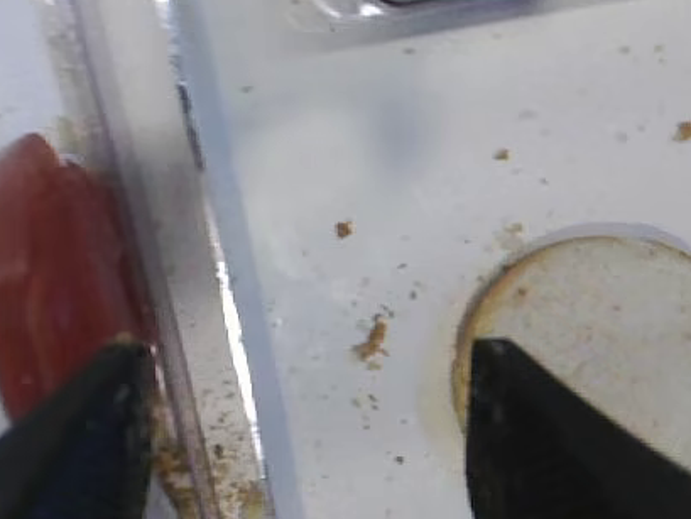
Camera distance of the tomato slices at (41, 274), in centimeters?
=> 17.1 cm.
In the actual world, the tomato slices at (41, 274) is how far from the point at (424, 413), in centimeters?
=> 14.1 cm.
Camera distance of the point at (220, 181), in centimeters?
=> 24.2 cm.
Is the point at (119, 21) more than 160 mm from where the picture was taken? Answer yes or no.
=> Yes.
